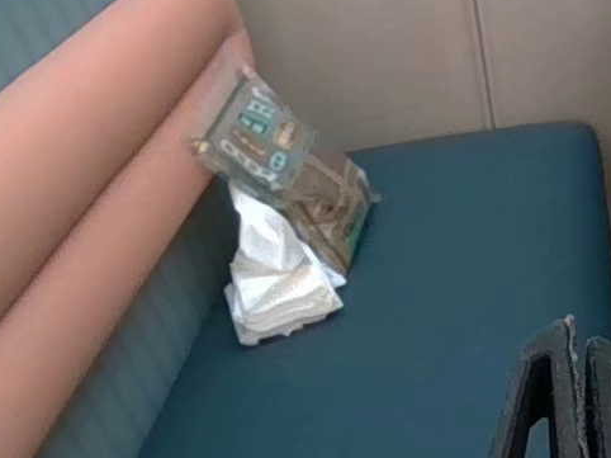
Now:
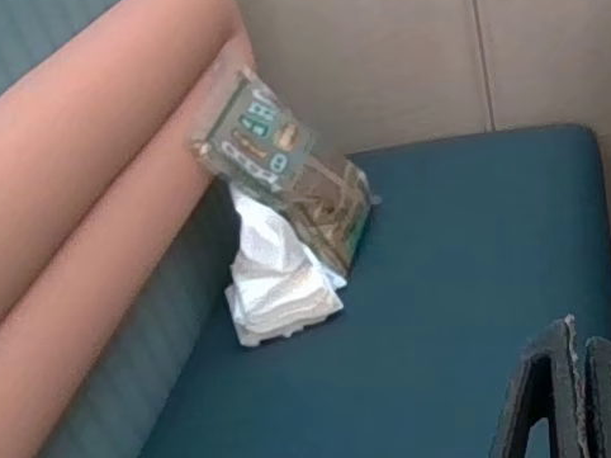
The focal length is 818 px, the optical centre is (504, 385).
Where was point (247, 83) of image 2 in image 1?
[246, 80]
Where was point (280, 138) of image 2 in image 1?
[279, 136]
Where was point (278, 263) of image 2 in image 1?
[277, 261]
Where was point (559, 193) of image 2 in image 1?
[559, 191]
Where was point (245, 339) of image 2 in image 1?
[244, 338]
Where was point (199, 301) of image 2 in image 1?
[198, 299]
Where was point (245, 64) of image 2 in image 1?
[244, 61]
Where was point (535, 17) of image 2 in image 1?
[535, 14]
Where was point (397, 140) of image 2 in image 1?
[396, 138]
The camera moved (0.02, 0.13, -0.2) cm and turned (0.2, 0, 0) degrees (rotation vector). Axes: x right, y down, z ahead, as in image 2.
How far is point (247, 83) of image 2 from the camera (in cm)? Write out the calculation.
Same point in image 1: (246, 80)
Lens distortion: small
Without the rotation = (246, 80) rotated by (-0.2, 0, 0) degrees = (246, 83)
Shift in x = 246 - 247 = -1 px, too small to triangulate
Estimated depth ≈ 111.2 cm
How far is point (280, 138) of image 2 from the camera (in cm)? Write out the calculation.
Same point in image 1: (279, 136)
Lens distortion: small
Without the rotation = (279, 136) rotated by (-0.2, 0, 0) degrees = (279, 139)
Shift in x = 279 - 280 = -1 px, too small to triangulate
Estimated depth ≈ 110.0 cm
